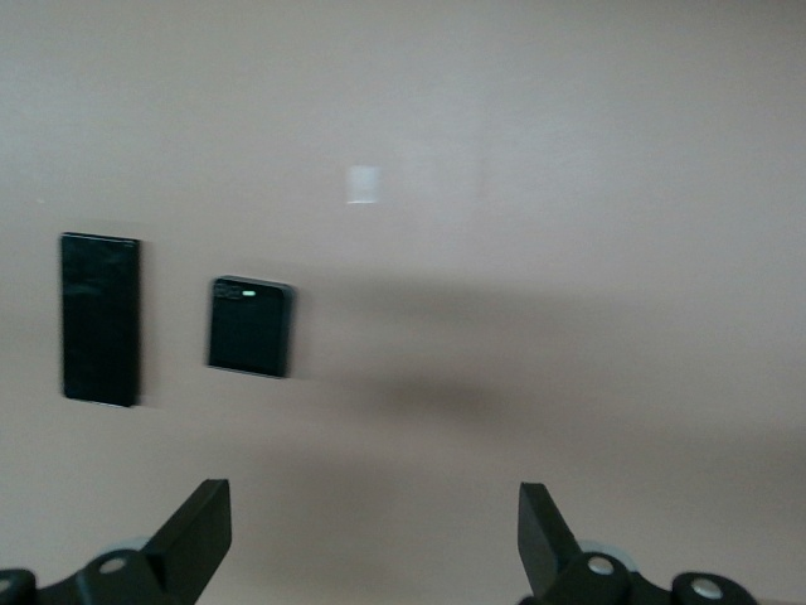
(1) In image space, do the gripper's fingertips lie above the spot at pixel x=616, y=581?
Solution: yes
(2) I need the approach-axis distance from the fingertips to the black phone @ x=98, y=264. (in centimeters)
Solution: 27.6 centimeters
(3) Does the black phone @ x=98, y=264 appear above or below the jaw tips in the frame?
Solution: above
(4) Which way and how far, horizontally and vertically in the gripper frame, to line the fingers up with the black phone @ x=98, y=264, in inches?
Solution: 10.5 inches to the left; 3.1 inches up
